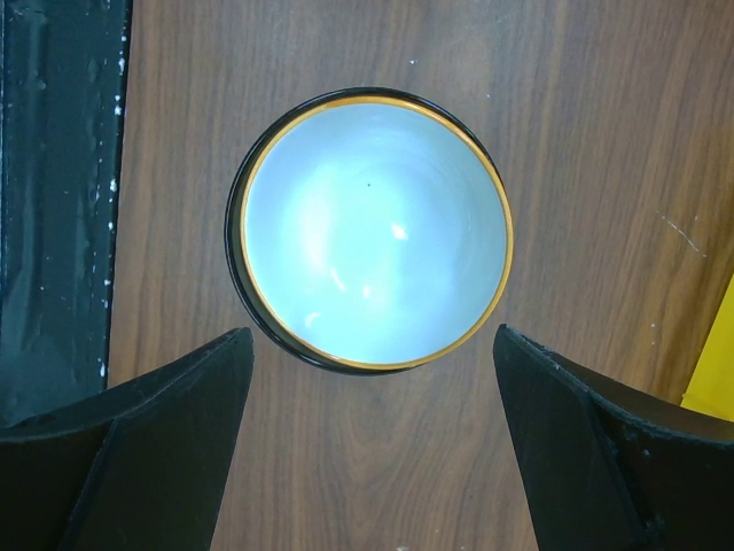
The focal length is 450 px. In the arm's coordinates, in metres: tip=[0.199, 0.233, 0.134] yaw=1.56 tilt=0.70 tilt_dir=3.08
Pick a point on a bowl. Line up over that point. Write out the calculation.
Bowl: pixel (381, 293)
Going straight down, the gripper lands at: (367, 303)
Offset right in the picture ≈ 0.006 m
Offset up in the picture ≈ 0.005 m
Picture right, in the arm's axes = (cos(yaw), sin(yaw)) = (cos(1.56), sin(1.56)) = (0.011, 1.000)
Picture up, in the arm's axes = (-sin(yaw), cos(yaw)) = (-1.000, 0.011)
Move = offset right · picture right + offset up · picture up = 0.006 · (0.011, 1.000) + 0.005 · (-1.000, 0.011) = (-0.005, 0.006) m
New position = tip + move = (0.199, 0.233) + (-0.005, 0.006) = (0.194, 0.239) m
Length of the move = √((-0.005)² + 0.006²) = 0.008 m
Lined up already (within 0.02 m)? 0.008 < 0.02, so yes
